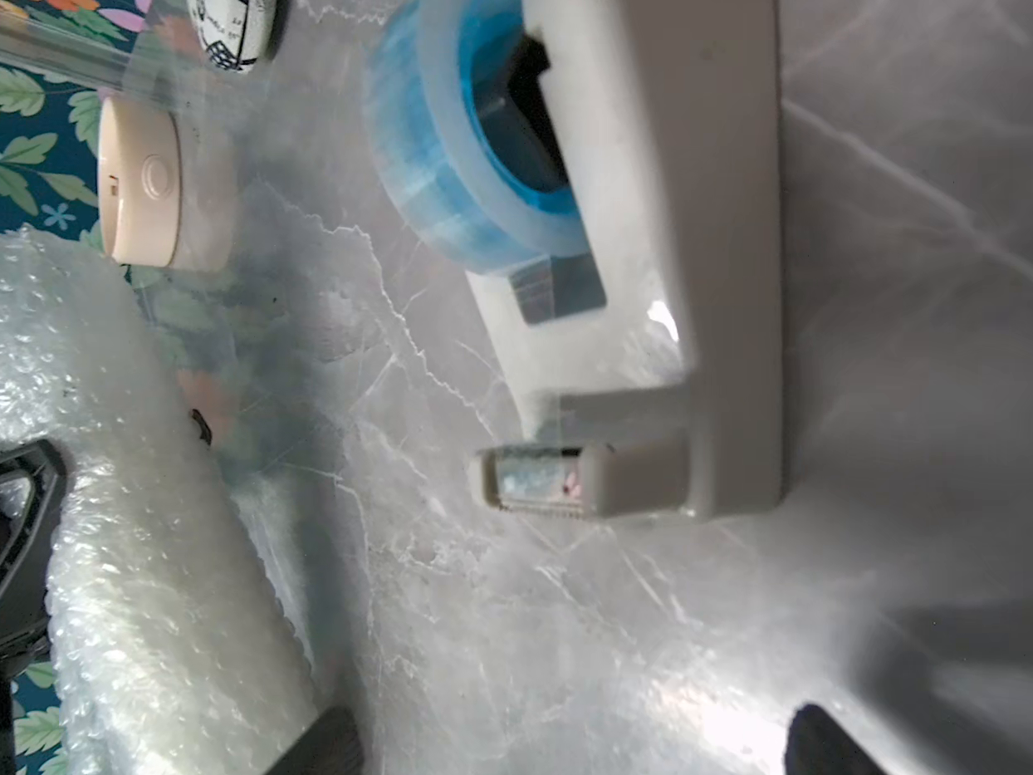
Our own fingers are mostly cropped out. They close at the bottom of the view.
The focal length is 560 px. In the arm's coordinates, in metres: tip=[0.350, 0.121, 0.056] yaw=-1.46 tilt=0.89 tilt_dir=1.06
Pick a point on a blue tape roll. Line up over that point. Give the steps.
Blue tape roll: pixel (500, 226)
Where the gripper would land: (697, 661)
Error right in the picture ≈ -0.001 m
Error up in the picture ≈ 0.080 m
Picture right, in the arm's axes = (cos(yaw), sin(yaw)) = (cos(-1.46), sin(-1.46)) = (0.111, -0.994)
Picture up, in the arm's axes = (-sin(yaw), cos(yaw)) = (0.994, 0.111)
Move = error right * picture right + error up * picture up = -0.001 * (0.111, -0.994) + 0.080 * (0.994, 0.111) = (0.079, 0.010) m
New position = tip + move = (0.350, 0.121) + (0.079, 0.010) = (0.429, 0.131) m
Distance to move = sqrt(0.079^2 + 0.010^2) = 0.080 m
Lined up before moving (within 0.02 m)? 0.080 >= 0.02, so no
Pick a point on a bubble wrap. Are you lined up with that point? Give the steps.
Bubble wrap: pixel (178, 654)
Where the gripper would land: (697, 661)
Error right in the picture ≈ -0.173 m
Error up in the picture ≈ -0.030 m
Picture right, in the arm's axes = (cos(yaw), sin(yaw)) = (cos(-1.46), sin(-1.46)) = (0.111, -0.994)
Picture up, in the arm's axes = (-sin(yaw), cos(yaw)) = (0.994, 0.111)
Move = error right * picture right + error up * picture up = -0.173 * (0.111, -0.994) + (-0.030) * (0.994, 0.111) = (-0.049, 0.169) m
New position = tip + move = (0.350, 0.121) + (-0.049, 0.169) = (0.301, 0.290) m
Distance to move = sqrt((-0.049)^2 + 0.169^2) = 0.176 m
Lined up (within 0.02 m)? 0.176 >= 0.02, so no
